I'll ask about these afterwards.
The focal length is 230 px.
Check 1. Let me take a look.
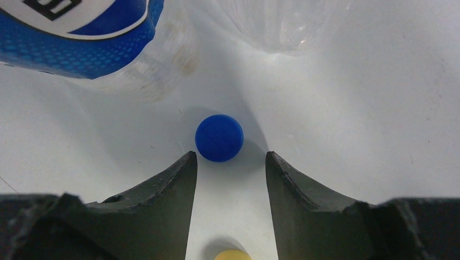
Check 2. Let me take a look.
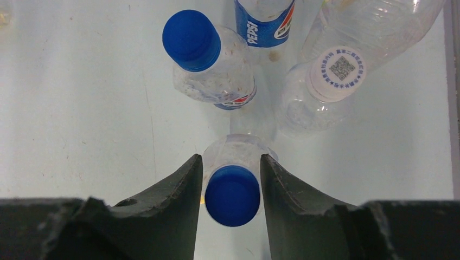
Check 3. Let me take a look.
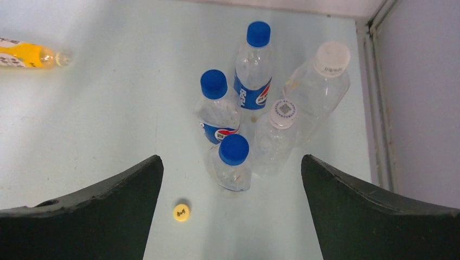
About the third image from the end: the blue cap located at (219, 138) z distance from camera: 6 inches
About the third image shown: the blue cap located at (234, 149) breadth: 1 inch
